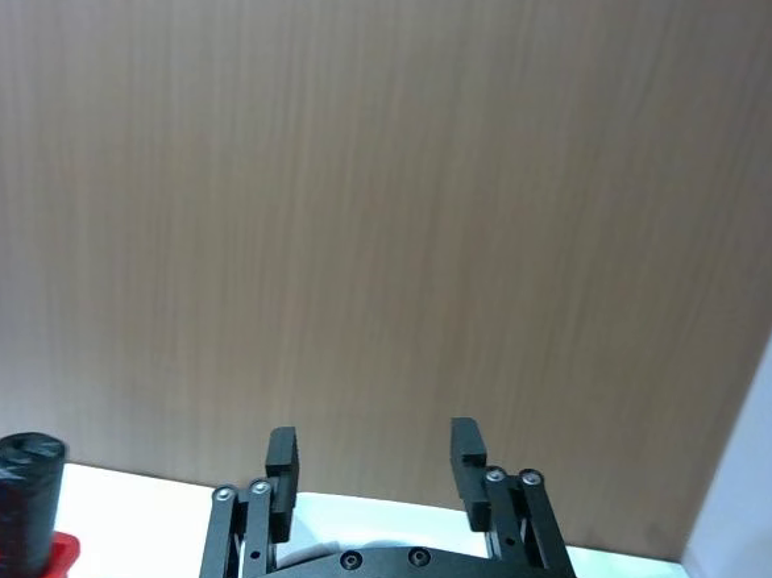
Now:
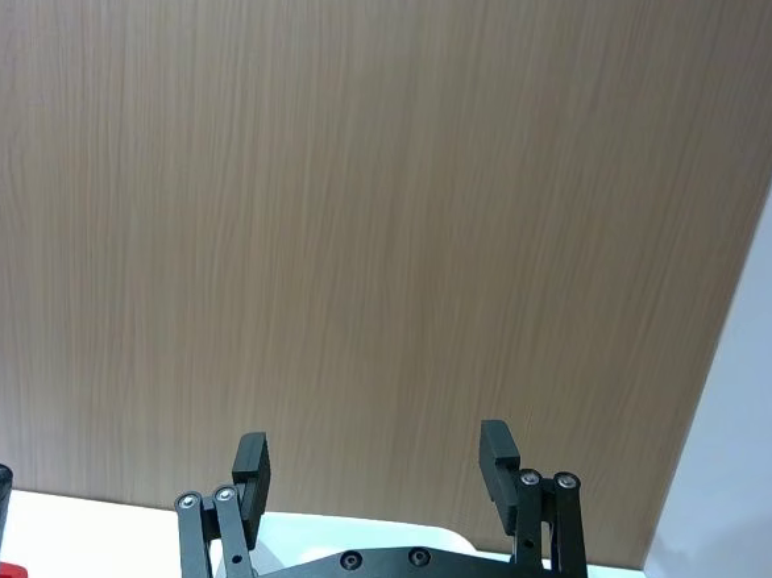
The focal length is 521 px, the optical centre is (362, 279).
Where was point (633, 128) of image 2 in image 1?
[690, 111]
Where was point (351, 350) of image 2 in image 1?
[390, 335]
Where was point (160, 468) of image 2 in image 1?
[200, 445]
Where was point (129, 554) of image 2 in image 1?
[172, 528]
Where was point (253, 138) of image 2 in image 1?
[296, 121]
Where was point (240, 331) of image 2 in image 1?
[280, 314]
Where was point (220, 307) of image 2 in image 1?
[261, 290]
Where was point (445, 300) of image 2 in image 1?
[487, 287]
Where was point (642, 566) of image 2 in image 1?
[680, 559]
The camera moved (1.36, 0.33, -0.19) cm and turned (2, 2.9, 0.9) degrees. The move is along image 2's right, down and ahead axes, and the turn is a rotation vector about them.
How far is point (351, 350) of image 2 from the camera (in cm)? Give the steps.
Match in image 1: (390, 335)
Lens distortion: small
With the camera's turn undone = (390, 335) rotated by (-2, -2.9, -0.9) degrees = (365, 353)
Parallax in x = 365 − 351 = 14 px
Pixels from centre = 365 − 362 = 3 px
Depth = (focal length × move right − pixels from centre × move ahead) / parallax = (521 × 1.36 − 3 × (-0.19)) / 14 = (708.56 − (-0.57)) / 14 = 709.13 / 14 = 50.7 cm
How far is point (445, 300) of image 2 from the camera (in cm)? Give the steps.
Match in image 1: (487, 287)
Lens distortion: small
With the camera's turn undone = (487, 287) rotated by (-2, -2.9, -0.9) degrees = (460, 303)
Parallax in x = 460 − 445 = 15 px
Pixels from centre = 460 − 362 = 98 px
Depth = (focal length × move right − pixels from centre × move ahead) / parallax = (521 × 1.36 − 98 × (-0.19)) / 15 = (708.56 − (-18.62)) / 15 = 727.18 / 15 = 48.5 cm
